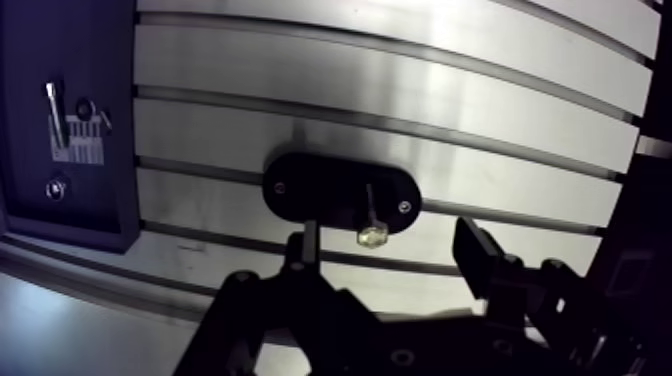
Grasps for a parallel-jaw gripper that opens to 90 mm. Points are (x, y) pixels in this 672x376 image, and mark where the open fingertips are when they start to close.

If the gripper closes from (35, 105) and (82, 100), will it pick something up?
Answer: Yes

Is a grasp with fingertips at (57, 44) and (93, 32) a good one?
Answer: No

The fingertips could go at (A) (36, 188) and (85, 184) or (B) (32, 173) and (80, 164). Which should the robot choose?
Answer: A

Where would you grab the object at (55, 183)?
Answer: [[38, 187], [82, 186]]

